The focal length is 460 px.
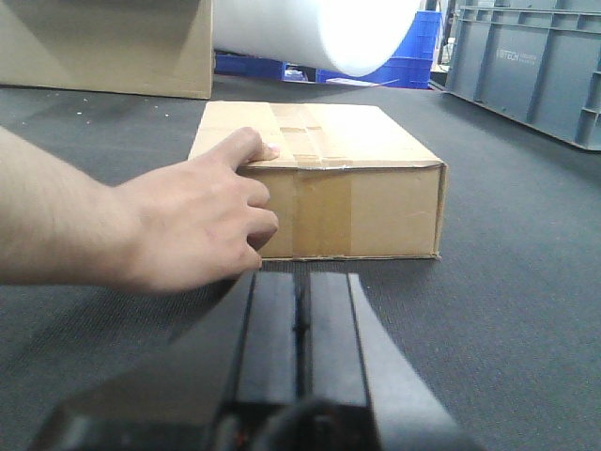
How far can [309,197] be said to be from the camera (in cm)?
38.2

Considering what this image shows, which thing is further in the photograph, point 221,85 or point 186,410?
point 221,85

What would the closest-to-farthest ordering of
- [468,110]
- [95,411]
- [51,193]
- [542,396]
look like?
[95,411], [51,193], [542,396], [468,110]

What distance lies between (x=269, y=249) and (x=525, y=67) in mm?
800

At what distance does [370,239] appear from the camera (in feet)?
1.33

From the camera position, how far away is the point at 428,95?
1.21 meters

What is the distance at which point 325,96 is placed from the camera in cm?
110.4

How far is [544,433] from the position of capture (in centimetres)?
25.0

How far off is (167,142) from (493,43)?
0.78m

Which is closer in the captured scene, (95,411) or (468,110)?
(95,411)

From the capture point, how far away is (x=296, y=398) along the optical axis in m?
0.08

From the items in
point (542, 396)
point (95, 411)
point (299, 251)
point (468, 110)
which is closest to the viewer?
point (95, 411)

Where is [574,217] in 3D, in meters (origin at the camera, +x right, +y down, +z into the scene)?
(0.328, 0.017, 0.541)

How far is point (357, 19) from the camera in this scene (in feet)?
3.60

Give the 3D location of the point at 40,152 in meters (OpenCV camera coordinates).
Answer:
(-0.117, -0.023, 0.220)

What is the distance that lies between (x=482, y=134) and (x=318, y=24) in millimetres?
412

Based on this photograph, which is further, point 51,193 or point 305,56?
point 305,56

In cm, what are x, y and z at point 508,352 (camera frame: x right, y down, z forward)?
(14.5, 10.0, 31.0)

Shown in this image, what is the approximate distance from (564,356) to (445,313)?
0.08 m

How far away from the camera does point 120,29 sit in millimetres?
918

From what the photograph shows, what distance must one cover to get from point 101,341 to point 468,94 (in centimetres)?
107.5

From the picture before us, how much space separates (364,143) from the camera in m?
0.43

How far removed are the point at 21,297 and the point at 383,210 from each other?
28.3cm
